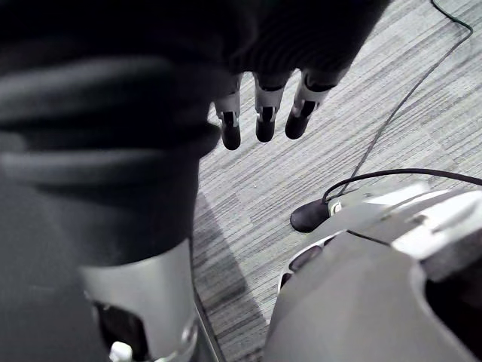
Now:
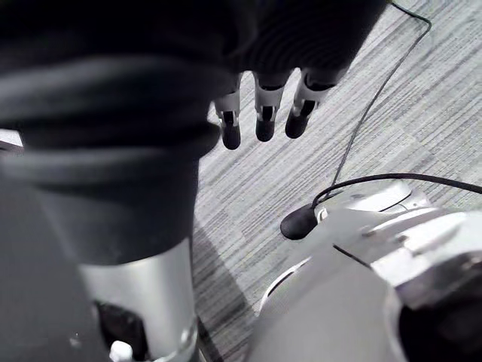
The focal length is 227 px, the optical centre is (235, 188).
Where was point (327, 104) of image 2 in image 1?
[353, 101]
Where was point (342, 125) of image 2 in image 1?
[367, 123]
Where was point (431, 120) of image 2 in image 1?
[459, 129]
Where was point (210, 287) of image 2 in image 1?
[212, 268]
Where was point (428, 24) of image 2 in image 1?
[470, 31]
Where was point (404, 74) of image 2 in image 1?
[438, 79]
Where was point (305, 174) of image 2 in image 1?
[322, 169]
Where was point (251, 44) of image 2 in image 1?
on the gripper
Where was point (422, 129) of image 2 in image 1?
[449, 137]
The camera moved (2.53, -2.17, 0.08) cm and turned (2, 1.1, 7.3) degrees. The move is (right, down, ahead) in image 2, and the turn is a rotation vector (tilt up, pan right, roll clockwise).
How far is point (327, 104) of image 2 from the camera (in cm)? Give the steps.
Same point in image 1: (353, 101)
Lens distortion: small
Without the rotation = (353, 101) rotated by (-2, -1.1, -7.3) degrees = (335, 97)
Parallax in x = 335 - 327 = 8 px, too small to triangulate
Depth ≈ 63.7 cm
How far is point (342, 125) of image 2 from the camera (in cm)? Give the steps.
Same point in image 1: (367, 123)
Lens distortion: small
Without the rotation = (367, 123) rotated by (-2, -1.1, -7.3) degrees = (351, 117)
Parallax in x = 351 - 342 = 9 px, too small to triangulate
Depth ≈ 61.2 cm
